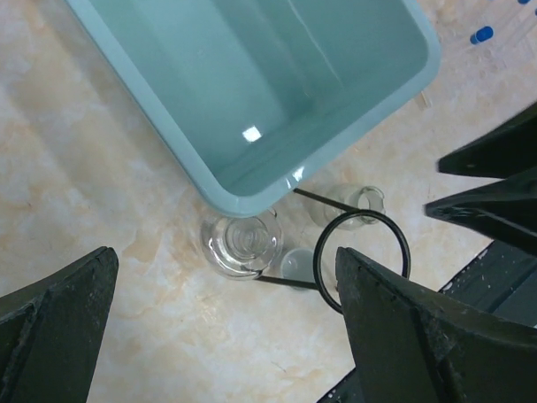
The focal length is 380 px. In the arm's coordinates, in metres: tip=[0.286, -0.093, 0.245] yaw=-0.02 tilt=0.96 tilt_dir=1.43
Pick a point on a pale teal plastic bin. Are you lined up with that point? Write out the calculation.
Pale teal plastic bin: at (264, 77)
Going straight down, the gripper lands at: (184, 245)
Gap right in the image ≈ 0.082 m
Gap up in the image ≈ 0.176 m
Image right, in the arm's axes = (cos(yaw), sin(yaw)) = (cos(-0.02), sin(-0.02)) = (1.000, -0.020)
Image up, in the arm's axes = (-sin(yaw), cos(yaw)) = (0.020, 1.000)
Move = gap right · image right + gap up · image up = 0.082 · (1.000, -0.020) + 0.176 · (0.020, 1.000) = (0.086, 0.174) m
Goal = tip + move = (0.286, -0.093) + (0.086, 0.174) = (0.372, 0.081) m
Length of the move = √(0.086² + 0.174²) = 0.194 m
Lined up (within 0.02 m)? 0.194 ≥ 0.02, so no
